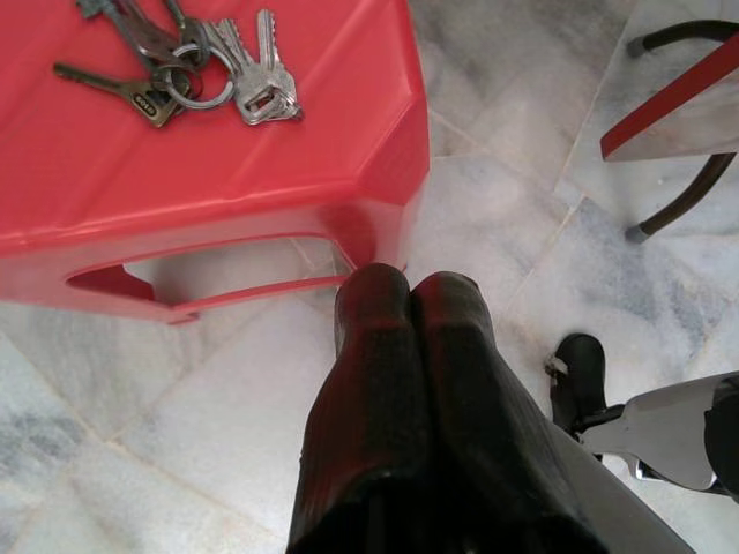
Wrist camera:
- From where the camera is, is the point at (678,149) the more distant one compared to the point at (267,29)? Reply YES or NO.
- YES.
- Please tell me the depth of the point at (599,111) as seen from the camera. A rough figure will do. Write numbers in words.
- Sixty-eight centimetres.
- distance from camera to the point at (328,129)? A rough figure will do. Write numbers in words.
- Twenty-one centimetres.
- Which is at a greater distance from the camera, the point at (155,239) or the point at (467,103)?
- The point at (467,103).
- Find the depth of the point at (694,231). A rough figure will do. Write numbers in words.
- Sixty-seven centimetres.
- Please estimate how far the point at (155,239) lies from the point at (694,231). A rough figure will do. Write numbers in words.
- Seventy-three centimetres.
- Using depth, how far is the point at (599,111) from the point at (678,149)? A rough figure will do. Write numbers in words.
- Thirty-four centimetres.
